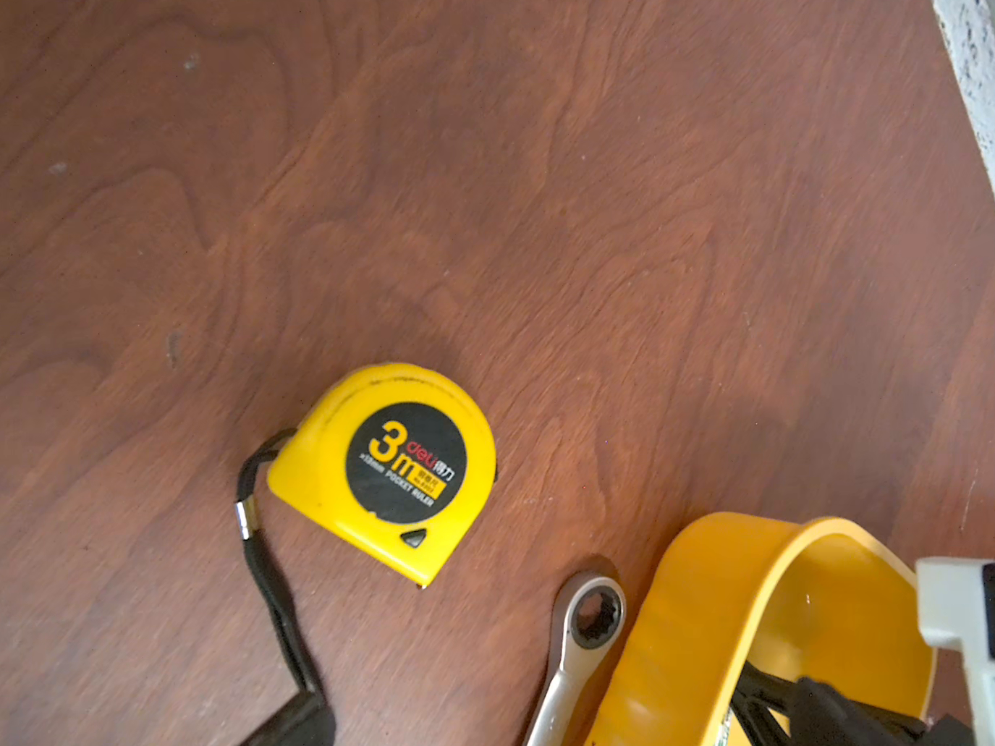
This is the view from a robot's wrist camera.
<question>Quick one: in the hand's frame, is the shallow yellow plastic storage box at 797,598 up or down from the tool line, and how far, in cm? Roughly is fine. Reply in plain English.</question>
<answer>The up/down offset of the shallow yellow plastic storage box at 797,598 from the tool axis, in the gripper's frame, is 12 cm down.</answer>
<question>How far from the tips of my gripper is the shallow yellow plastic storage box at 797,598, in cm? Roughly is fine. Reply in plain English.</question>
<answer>Distance from the claw tips to the shallow yellow plastic storage box at 797,598 is estimated at 23 cm.</answer>
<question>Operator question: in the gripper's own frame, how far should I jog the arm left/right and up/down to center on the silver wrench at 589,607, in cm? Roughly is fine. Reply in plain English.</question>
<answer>The alignment correction needed for the silver wrench at 589,607 in the end effector's frame is 1 cm right and 8 cm down.</answer>
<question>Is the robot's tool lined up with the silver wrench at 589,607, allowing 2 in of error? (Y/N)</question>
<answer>N.</answer>
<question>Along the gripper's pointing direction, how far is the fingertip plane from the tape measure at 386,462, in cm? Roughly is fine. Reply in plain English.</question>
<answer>Counting only the direction the gripper points, the tape measure at 386,462 is ahead of the jaw tips by 6 cm.</answer>
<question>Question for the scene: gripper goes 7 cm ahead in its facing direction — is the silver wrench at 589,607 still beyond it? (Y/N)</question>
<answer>Y.</answer>
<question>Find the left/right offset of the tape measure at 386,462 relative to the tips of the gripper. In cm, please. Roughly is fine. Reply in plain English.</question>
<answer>Relative to the jaws, the side-to-side position of the tape measure at 386,462 is 5 cm left.</answer>
